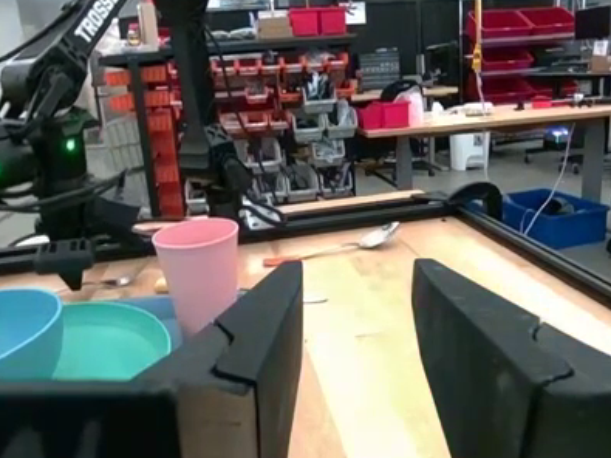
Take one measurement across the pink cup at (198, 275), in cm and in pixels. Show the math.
True size ~ 6.6 cm
Edge pixels: (168, 285), (236, 263)
Size in the image = sqrt((236 - 168)**2 + (285 - 263)**2) = 71 px
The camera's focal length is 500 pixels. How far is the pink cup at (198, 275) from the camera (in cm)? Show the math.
Distance = focal length * true size / size in the image = 500 * 6.6 / 71 = 46.5 cm
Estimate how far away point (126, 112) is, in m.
2.619
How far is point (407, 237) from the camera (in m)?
0.729
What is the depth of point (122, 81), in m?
2.599
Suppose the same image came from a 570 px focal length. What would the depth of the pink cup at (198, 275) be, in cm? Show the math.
Distance = focal length * true size / size in the image = 570 * 6.6 / 71 = 53.0 cm
